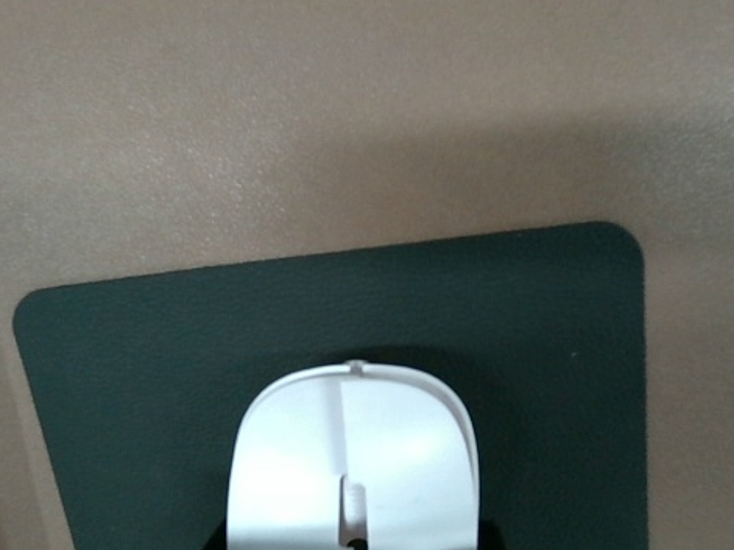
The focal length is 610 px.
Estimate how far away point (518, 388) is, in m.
0.16
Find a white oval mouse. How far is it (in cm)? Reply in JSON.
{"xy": [351, 525], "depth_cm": 13.0}
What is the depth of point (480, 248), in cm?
15.0
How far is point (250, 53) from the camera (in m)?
0.14
